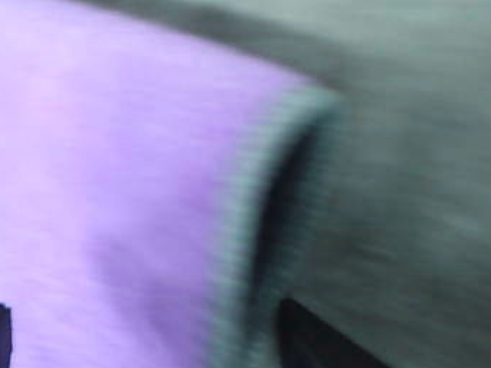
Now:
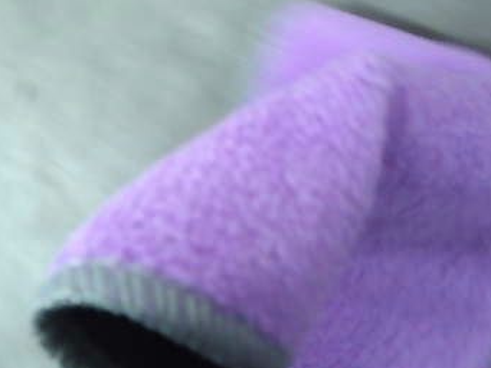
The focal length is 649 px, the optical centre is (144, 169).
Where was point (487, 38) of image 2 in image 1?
out of view
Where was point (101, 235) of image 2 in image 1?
moved
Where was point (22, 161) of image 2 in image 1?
out of view
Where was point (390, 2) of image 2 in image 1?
out of view
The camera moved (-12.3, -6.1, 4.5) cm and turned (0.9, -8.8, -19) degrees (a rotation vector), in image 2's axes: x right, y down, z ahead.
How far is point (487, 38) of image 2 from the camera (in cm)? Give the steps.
Same point in image 1: out of view, so can't triangulate
Depth ~ 18.0 cm
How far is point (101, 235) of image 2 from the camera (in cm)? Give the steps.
Same point in image 1: it moved, so can't triangulate
Depth ~ 9.1 cm
